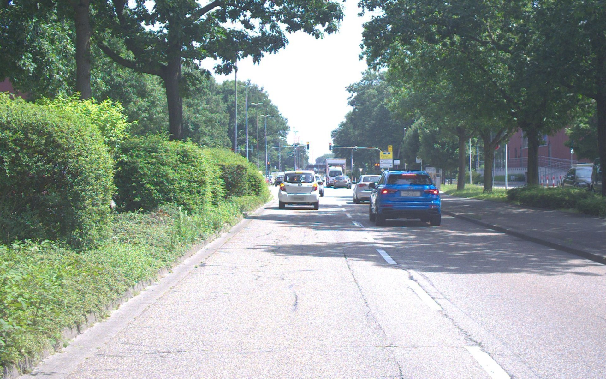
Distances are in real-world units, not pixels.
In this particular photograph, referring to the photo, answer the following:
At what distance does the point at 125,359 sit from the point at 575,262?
38.2 feet

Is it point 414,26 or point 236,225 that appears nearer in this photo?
point 236,225

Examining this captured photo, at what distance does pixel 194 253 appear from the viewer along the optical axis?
18.1 metres

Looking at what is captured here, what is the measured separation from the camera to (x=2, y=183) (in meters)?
12.2

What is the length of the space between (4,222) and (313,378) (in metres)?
5.99

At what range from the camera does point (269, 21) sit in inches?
1511

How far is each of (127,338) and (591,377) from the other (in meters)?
4.17

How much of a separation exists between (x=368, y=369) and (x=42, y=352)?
8.19 ft

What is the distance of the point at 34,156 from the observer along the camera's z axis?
12177mm

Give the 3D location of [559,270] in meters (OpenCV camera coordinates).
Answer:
(4.14, 1.35, 17.31)

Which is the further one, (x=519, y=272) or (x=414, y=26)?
(x=414, y=26)

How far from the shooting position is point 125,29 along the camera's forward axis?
1326 inches

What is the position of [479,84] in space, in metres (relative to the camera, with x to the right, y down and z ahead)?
(7.30, -4.11, 44.12)

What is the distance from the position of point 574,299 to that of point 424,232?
1429cm

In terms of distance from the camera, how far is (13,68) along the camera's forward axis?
1839 inches

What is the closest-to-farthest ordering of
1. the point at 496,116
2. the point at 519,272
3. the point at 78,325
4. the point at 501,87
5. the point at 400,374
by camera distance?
the point at 400,374
the point at 78,325
the point at 519,272
the point at 501,87
the point at 496,116

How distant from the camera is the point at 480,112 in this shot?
48.9 metres

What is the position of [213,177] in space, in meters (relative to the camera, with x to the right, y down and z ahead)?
(-2.27, -0.21, 28.02)

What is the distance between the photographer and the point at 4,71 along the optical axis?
4856 centimetres

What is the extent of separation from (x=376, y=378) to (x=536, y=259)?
39.6ft

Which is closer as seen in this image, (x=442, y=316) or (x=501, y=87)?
(x=442, y=316)

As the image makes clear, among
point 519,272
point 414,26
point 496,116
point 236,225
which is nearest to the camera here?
point 519,272

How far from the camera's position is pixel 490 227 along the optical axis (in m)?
30.6
